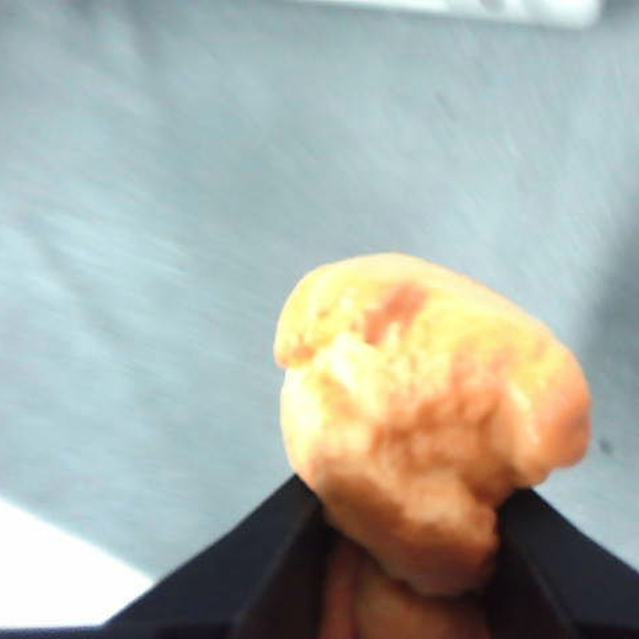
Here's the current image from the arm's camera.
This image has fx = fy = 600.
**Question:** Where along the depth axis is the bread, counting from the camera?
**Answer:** ~8.5 centimetres

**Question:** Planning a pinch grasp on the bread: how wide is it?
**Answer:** ~4.7 centimetres

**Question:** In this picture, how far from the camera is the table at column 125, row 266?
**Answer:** ~33.0 centimetres

